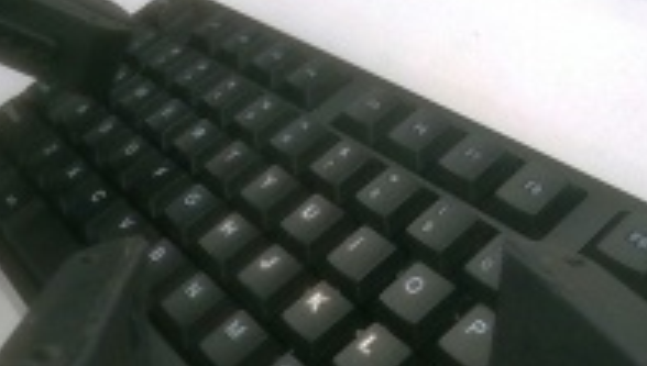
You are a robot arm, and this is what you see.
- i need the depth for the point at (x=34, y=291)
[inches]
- Roughly 8.0 in.
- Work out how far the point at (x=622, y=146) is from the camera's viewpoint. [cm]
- Somewhere near 21.7 cm.
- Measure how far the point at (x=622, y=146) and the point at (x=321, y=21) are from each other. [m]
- Roughly 0.132 m in a straight line.
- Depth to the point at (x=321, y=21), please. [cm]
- Maybe 30.0 cm.
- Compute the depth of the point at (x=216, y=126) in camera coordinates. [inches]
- Roughly 9.3 in from the viewpoint.
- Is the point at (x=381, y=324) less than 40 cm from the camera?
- Yep.
